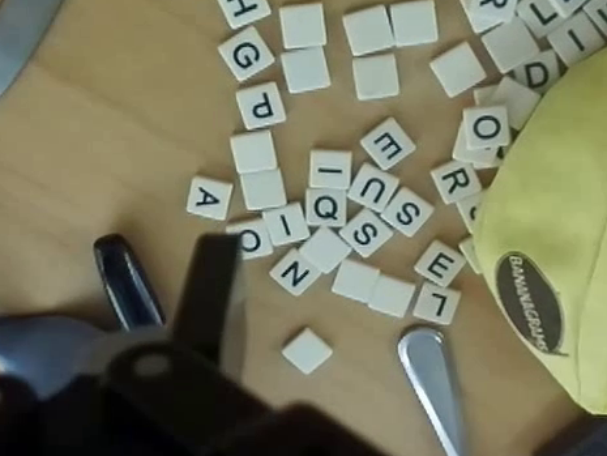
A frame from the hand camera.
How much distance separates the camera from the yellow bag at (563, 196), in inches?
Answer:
15.5
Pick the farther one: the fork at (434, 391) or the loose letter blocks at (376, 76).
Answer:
fork
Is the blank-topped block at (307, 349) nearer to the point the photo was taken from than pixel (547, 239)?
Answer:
No
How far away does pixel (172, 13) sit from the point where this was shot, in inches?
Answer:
16.2
